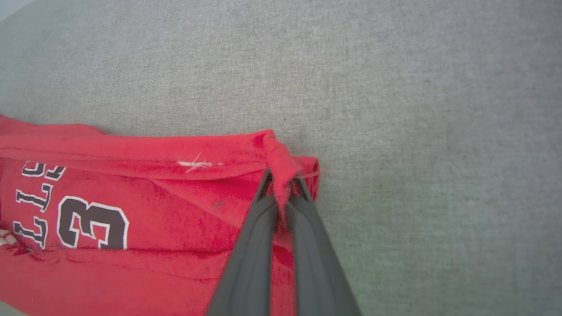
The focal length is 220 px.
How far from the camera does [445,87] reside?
12.2 cm

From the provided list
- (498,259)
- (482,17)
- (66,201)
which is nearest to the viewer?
(498,259)

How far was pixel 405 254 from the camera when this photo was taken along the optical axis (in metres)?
0.113

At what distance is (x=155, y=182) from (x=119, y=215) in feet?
0.140

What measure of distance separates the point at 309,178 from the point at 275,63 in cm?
8.7

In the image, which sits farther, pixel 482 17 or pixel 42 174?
pixel 42 174

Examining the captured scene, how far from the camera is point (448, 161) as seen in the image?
115 mm

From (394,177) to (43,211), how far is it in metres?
0.293

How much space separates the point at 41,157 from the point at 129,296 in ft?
0.502

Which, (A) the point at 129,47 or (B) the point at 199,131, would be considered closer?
(B) the point at 199,131

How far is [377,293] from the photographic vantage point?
114 mm

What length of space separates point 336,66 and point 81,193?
0.746ft

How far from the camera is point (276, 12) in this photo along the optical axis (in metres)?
0.165

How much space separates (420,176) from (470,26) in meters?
0.102

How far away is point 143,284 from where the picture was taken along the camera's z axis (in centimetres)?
14.5

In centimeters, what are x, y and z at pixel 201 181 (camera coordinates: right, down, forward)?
(-5.3, 1.8, 14.4)

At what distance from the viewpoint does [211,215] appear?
139 millimetres

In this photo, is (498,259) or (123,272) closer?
(498,259)

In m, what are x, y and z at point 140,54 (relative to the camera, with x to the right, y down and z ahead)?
(-0.130, -0.094, 0.195)

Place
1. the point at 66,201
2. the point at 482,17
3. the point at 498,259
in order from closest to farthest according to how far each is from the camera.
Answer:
the point at 498,259 < the point at 482,17 < the point at 66,201

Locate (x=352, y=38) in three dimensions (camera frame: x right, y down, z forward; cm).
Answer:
(4.9, -7.9, 14.3)

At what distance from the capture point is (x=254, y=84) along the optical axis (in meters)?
0.153

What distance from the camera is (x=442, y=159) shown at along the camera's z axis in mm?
116
